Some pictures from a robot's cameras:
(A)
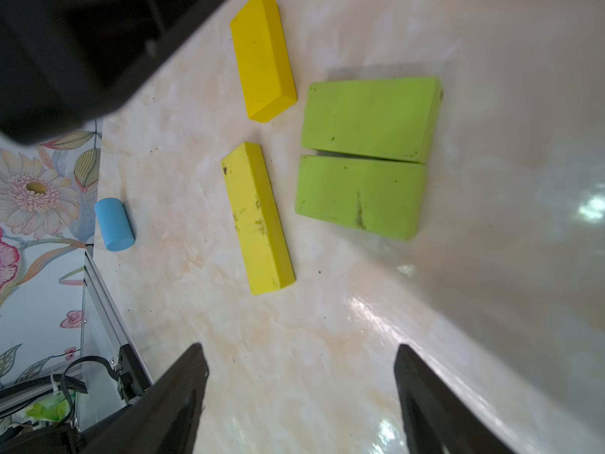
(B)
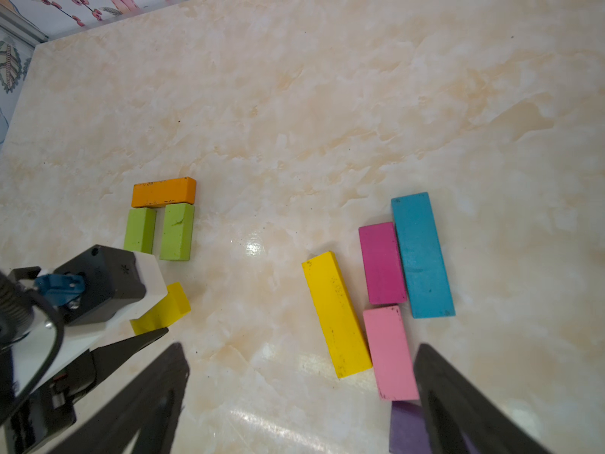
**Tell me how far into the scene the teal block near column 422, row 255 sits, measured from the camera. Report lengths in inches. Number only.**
8.0

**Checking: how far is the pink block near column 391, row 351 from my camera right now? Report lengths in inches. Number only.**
7.7

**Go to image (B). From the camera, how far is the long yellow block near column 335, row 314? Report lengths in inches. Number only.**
8.5

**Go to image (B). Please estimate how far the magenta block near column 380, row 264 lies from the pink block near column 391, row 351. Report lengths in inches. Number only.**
2.4

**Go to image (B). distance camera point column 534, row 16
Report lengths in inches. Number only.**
8.7

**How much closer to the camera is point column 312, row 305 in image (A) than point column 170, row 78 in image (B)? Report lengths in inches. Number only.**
8.5

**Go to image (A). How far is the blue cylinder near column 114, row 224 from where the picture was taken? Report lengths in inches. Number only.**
12.0

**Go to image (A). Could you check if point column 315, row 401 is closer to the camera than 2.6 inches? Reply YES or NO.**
NO

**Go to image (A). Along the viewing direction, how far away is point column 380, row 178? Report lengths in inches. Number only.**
4.3

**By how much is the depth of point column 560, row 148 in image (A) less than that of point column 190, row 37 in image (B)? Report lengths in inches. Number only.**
11.3

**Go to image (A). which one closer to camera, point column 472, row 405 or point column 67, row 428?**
point column 472, row 405

